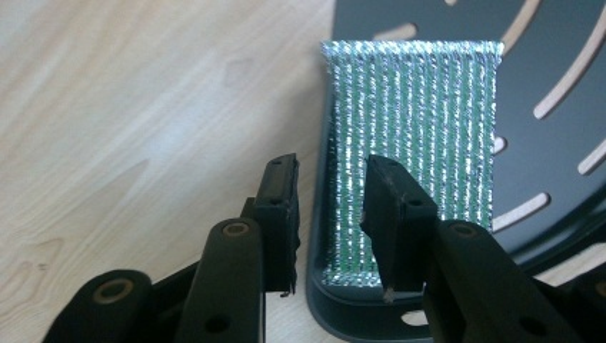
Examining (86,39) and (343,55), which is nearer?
(343,55)

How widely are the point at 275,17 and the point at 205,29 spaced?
41 mm

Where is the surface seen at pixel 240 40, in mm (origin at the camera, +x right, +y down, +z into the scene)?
(-36, -75, 176)

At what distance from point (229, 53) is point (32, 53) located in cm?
11.6

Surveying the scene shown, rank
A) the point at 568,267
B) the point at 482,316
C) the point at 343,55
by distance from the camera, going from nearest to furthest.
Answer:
the point at 482,316, the point at 343,55, the point at 568,267

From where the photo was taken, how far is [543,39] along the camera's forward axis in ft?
0.559

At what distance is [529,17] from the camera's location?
170mm

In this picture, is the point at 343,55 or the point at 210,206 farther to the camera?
the point at 210,206

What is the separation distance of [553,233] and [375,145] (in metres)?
0.117

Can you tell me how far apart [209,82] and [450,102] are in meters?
0.131

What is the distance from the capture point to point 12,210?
7.31 inches

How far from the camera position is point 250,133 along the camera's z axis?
17.9 centimetres

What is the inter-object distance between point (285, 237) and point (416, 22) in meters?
0.153

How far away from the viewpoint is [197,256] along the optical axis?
7.25 inches

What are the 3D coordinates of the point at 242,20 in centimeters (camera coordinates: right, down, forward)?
(-3.5, -8.6, 17.6)

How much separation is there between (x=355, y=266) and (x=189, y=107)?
129mm

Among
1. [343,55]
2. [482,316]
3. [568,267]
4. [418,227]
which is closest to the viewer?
[482,316]

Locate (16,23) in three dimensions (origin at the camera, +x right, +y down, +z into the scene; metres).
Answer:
(-0.166, -0.086, 0.179)

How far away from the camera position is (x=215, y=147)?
0.180 m

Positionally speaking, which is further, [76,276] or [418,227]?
[76,276]

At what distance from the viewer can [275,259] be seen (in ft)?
0.263

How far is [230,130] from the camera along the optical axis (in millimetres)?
179

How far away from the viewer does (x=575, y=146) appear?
0.173m
